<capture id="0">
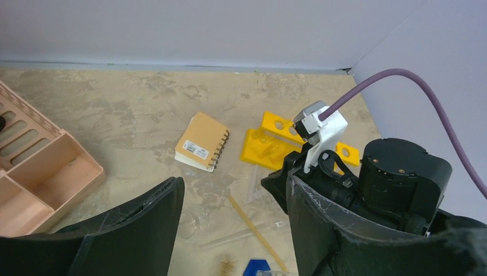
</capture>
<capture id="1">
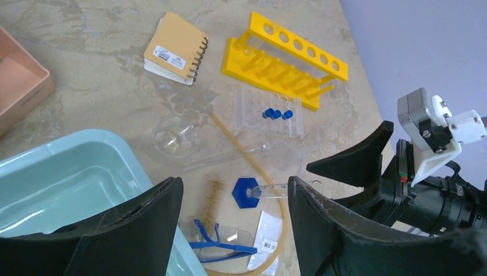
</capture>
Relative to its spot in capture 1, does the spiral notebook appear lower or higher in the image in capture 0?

Lower

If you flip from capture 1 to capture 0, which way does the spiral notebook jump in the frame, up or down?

Down

